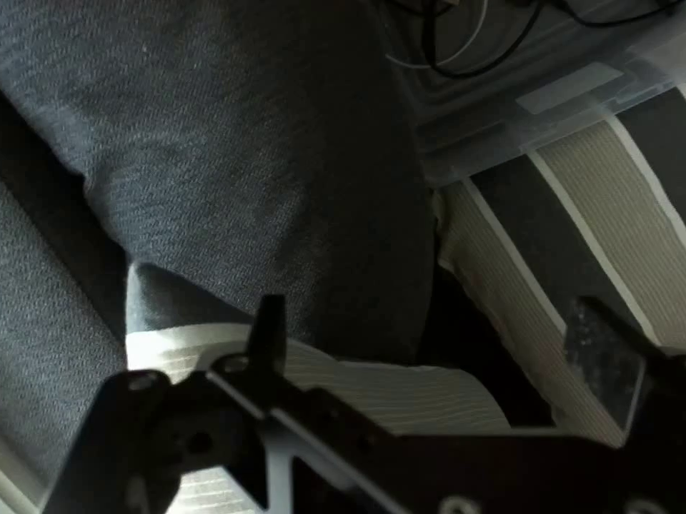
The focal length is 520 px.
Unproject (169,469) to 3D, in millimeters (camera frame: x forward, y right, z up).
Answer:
(111, -37, -46)

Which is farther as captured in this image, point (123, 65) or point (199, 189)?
point (199, 189)

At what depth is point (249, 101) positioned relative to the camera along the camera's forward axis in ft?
1.137

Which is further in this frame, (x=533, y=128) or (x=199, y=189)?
(x=533, y=128)

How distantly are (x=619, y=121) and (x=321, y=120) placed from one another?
37.9cm

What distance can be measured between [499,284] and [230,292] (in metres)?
0.362

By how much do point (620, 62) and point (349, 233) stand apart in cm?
41.4

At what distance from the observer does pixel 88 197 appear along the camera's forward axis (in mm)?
373

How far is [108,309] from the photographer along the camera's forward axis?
0.394m

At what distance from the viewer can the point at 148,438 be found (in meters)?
0.093

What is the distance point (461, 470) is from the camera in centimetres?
8.2

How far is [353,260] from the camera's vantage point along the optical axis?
0.427 m

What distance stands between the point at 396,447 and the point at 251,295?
1.051 ft

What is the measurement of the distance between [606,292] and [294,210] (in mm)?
406

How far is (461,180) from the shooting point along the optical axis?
627mm

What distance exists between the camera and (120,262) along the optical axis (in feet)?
1.308

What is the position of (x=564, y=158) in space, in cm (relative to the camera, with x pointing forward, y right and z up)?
(59.4, 24.7, 11.0)

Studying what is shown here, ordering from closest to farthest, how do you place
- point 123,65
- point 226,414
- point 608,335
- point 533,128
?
point 226,414
point 608,335
point 123,65
point 533,128

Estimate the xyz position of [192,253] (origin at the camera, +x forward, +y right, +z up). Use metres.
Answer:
(0.379, -0.110, 0.003)

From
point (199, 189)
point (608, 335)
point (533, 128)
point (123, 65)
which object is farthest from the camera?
point (533, 128)

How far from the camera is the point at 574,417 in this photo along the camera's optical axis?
66.8 cm

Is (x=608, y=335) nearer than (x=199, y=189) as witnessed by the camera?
Yes

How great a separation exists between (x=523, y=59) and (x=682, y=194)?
234 millimetres
